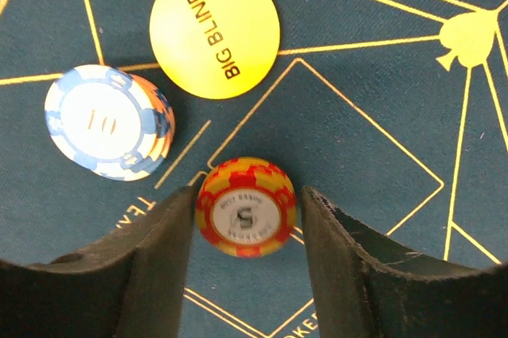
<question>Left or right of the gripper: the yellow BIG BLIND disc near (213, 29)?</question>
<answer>Left</answer>
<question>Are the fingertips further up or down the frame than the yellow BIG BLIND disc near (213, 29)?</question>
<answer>Down</answer>
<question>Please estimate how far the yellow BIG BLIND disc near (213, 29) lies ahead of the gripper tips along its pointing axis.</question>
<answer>~3.7 cm</answer>
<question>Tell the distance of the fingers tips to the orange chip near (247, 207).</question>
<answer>~1.2 cm</answer>
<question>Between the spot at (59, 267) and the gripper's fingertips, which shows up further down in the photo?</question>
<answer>The spot at (59, 267)</answer>
